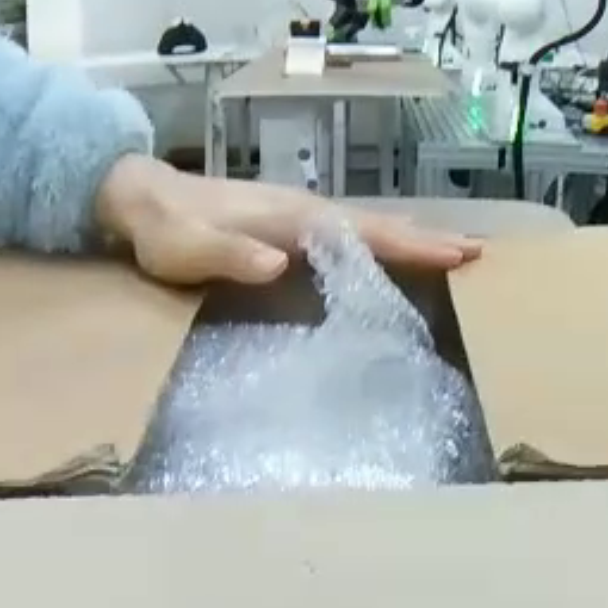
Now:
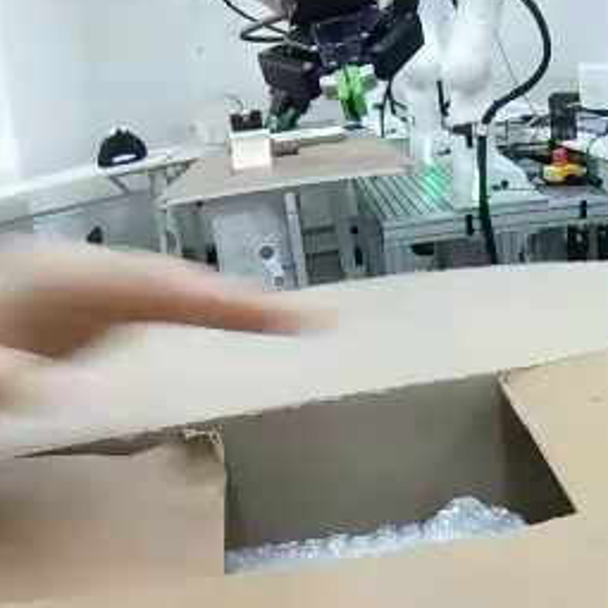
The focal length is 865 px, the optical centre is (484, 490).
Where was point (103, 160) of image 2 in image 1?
[163, 49]
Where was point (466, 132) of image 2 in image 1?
[512, 69]
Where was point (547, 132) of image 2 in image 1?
[594, 83]
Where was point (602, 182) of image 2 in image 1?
out of view
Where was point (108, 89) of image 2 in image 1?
out of view
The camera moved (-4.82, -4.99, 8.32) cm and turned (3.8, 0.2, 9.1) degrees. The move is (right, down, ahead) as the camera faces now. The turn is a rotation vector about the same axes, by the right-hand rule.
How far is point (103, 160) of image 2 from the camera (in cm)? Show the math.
Same point in image 1: (163, 49)
Lens distortion: too large to triangulate
Depth ~ 263.5 cm
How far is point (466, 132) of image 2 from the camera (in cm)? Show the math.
Same point in image 1: (512, 69)
Lens distortion: too large to triangulate
Depth ~ 201.0 cm
